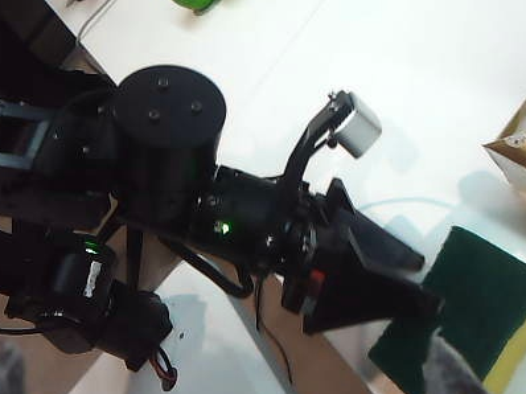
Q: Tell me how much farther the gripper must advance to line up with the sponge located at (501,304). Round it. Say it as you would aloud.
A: Eighteen centimetres.
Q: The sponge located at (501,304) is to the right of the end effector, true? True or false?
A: True.
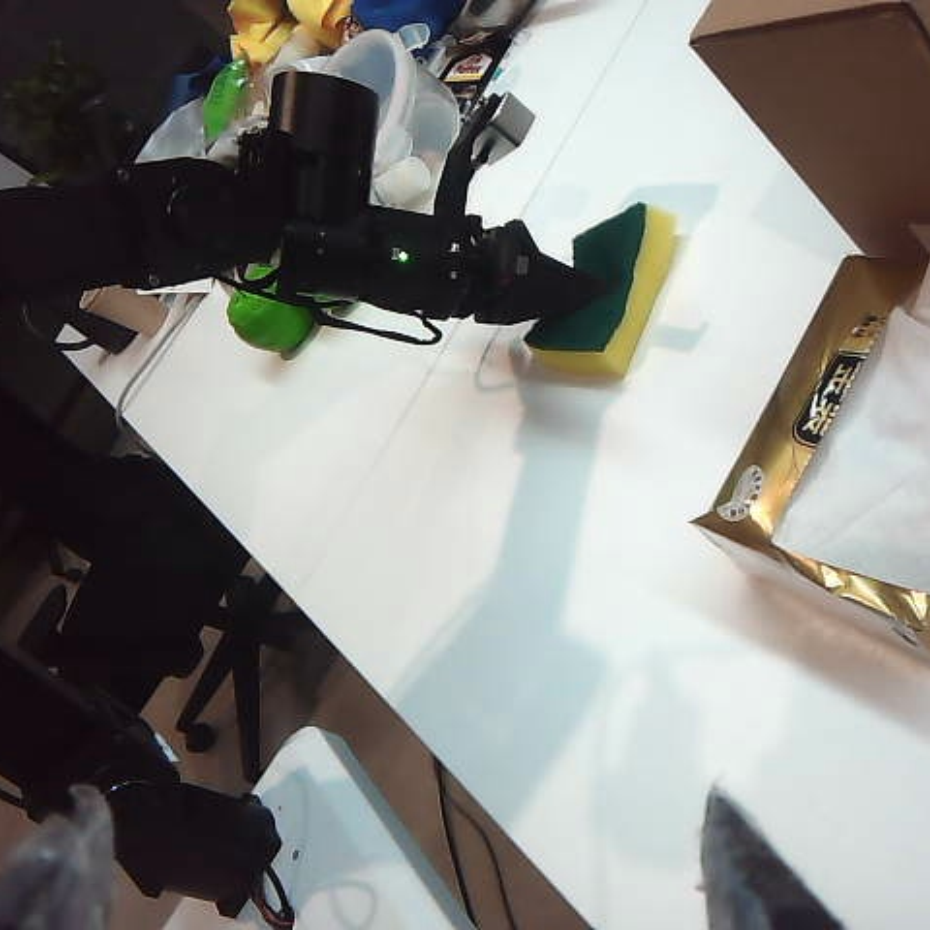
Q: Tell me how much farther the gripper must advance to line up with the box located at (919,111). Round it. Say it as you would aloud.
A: Twenty-three centimetres.
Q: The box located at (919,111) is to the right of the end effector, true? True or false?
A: True.
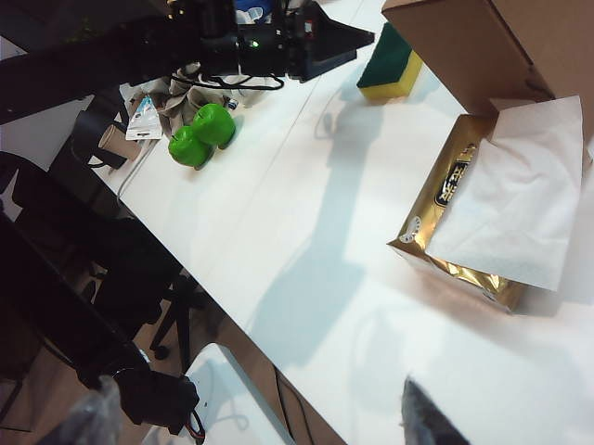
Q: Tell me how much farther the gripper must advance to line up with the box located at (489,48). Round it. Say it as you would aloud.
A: Twenty-four centimetres.
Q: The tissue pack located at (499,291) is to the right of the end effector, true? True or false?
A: True.
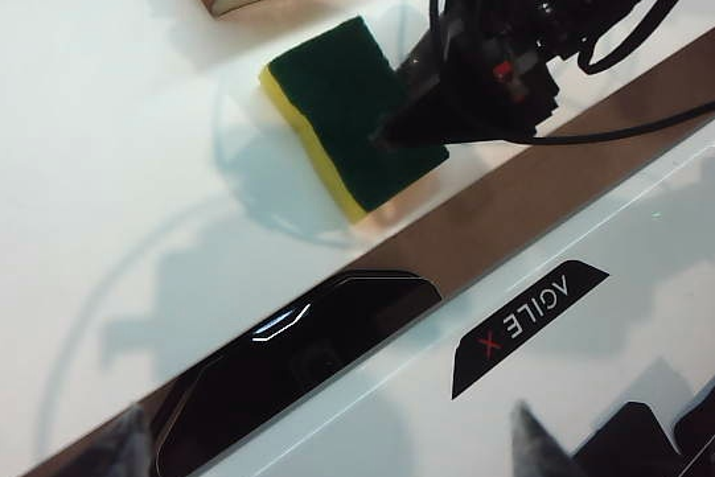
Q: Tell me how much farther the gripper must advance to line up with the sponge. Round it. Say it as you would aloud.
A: Twenty-seven centimetres.
